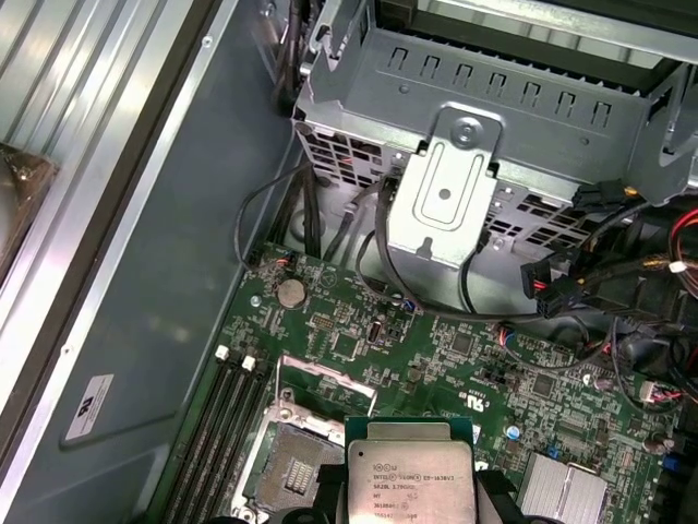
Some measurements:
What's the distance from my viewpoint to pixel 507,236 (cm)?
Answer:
That's 26.0 cm.
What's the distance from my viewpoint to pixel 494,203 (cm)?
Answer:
That's 22.6 cm.
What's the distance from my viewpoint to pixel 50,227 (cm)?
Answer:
That's 29.6 cm.
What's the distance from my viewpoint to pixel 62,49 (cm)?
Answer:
That's 29.6 cm.
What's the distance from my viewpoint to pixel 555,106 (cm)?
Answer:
That's 19.9 cm.
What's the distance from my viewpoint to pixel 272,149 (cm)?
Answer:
That's 24.0 cm.
